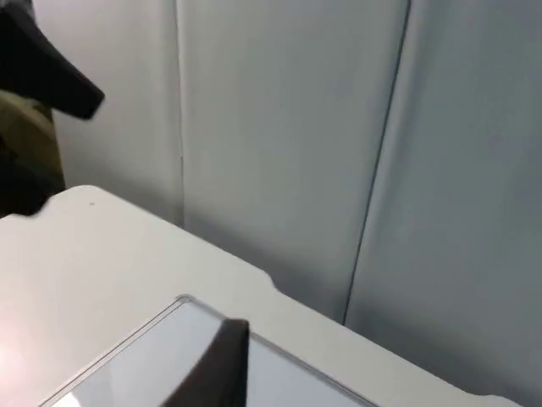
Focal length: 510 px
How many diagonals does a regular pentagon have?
A regular pentagon has five diagonals.
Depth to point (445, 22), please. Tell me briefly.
The camera sees point (445, 22) at a depth of 24.3 inches.
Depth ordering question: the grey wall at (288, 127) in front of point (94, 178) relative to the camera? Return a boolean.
True
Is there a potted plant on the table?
No, there is no potted plant on the table.
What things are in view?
A white table, a framed flat panel, grey wall panels or curtains, and dark gripper parts
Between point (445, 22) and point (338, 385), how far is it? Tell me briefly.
The distance from point (338, 385) to point (445, 22) is 19.5 inches.
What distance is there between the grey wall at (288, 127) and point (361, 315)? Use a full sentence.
A straight line from the grey wall at (288, 127) to point (361, 315) would be 13.7 inches long.
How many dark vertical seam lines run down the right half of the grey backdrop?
One
